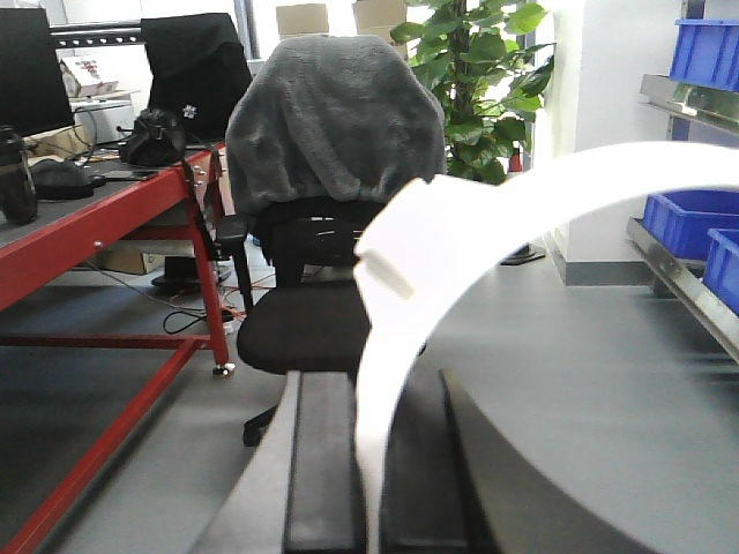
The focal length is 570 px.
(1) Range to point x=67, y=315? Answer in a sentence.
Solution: Point x=67, y=315 has a depth from the camera of 2.67 m.
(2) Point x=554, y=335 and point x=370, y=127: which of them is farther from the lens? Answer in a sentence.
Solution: Comparing how far point x=554, y=335 and point x=370, y=127 are from the camera, the farther is point x=554, y=335.
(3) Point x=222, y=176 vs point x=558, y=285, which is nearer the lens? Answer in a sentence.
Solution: Of the two, point x=222, y=176 and point x=558, y=285, the one nearest the camera is point x=222, y=176.
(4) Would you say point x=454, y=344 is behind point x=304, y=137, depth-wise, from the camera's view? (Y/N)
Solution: Y
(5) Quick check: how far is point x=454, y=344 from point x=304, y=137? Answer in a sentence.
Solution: As the crow flies, point x=454, y=344 to point x=304, y=137 is 0.96 m.
